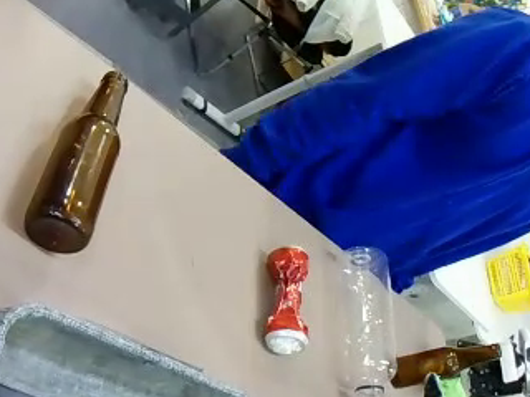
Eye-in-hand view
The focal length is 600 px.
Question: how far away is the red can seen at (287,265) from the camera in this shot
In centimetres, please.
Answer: about 72.3 centimetres

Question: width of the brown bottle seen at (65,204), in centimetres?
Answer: about 5.0 centimetres

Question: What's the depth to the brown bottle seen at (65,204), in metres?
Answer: about 0.443 metres

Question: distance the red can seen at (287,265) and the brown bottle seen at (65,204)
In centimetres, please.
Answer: about 34.4 centimetres

